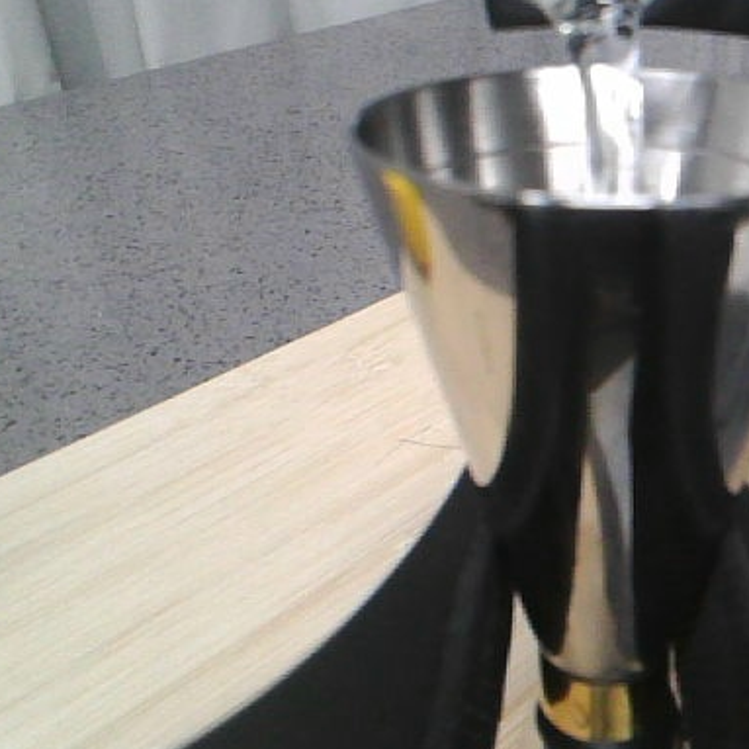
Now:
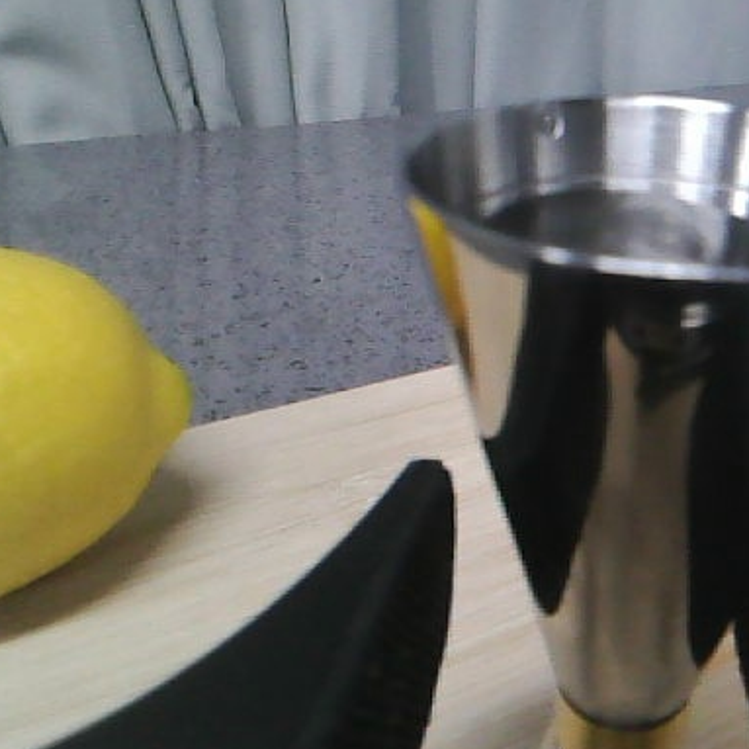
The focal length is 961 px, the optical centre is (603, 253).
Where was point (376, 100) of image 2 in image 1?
[29, 81]
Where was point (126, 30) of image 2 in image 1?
out of view
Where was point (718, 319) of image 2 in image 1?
moved
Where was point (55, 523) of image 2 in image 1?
out of view
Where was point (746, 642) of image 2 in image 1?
on the gripper
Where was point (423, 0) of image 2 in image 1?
out of view
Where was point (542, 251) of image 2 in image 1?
moved
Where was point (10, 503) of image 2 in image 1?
out of view
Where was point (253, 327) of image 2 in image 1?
out of view
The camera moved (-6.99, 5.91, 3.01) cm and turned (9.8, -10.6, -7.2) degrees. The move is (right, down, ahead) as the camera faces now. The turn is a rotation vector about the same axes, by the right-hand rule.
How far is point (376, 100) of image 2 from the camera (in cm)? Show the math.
Same point in image 1: (29, 81)
Lens distortion: too large to triangulate
Depth by eye: about 56.5 cm
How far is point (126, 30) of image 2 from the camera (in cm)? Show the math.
Same point in image 1: out of view, so can't triangulate
Depth by eye: about 48.2 cm
